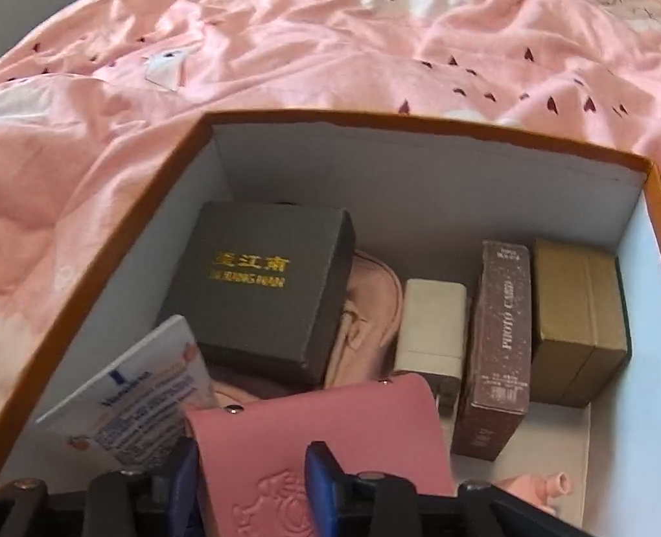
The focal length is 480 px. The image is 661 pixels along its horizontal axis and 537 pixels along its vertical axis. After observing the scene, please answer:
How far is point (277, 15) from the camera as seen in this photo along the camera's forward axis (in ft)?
1.62

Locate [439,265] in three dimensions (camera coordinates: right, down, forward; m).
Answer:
(0.058, -0.003, 0.258)

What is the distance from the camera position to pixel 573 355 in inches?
7.61

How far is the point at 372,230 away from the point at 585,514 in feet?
0.58

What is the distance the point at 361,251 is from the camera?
0.27 metres

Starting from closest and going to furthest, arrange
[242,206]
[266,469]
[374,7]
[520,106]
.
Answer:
[266,469] < [242,206] < [520,106] < [374,7]

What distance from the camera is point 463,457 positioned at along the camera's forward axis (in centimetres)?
21.0

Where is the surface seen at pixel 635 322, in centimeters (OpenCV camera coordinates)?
(13.5, 1.8, 18.2)

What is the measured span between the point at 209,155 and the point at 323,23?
31.5 cm

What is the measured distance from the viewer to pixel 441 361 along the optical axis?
21.6 centimetres

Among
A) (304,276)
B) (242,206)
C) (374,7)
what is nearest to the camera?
(304,276)

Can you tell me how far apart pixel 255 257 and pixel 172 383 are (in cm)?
7.5

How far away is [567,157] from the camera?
0.19 meters

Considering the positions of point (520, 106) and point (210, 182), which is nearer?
point (210, 182)

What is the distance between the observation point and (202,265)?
214mm

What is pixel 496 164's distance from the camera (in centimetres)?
20.6

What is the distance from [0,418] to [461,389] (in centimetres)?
18.8

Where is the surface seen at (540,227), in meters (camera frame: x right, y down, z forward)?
(0.103, -0.023, 0.222)

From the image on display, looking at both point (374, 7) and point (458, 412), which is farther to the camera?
point (374, 7)

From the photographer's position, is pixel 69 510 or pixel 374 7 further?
pixel 374 7

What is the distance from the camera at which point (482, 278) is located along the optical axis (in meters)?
0.22

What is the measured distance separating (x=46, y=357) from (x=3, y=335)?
0.18m

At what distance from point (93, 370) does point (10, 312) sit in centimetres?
17.8
